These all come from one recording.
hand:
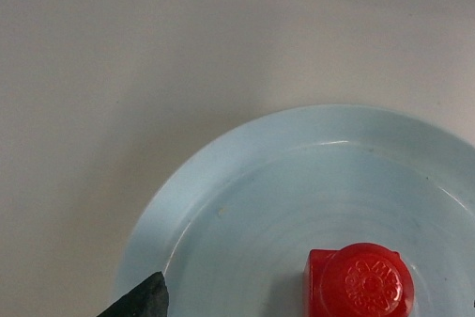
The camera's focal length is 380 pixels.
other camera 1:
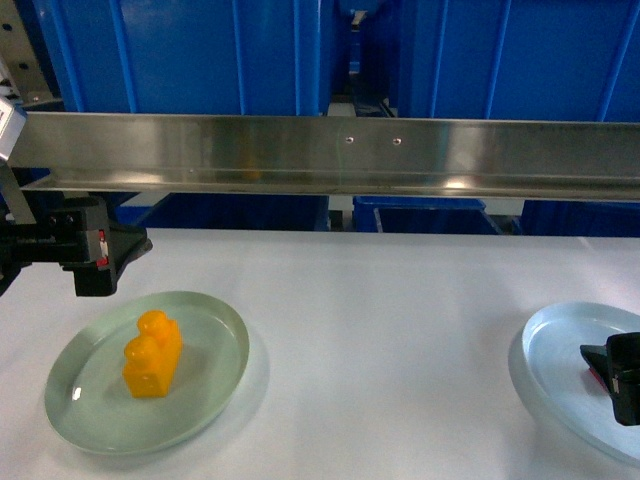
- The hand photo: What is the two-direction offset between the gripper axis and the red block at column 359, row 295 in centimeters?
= right by 1, down by 1
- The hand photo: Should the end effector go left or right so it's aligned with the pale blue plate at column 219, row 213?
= left
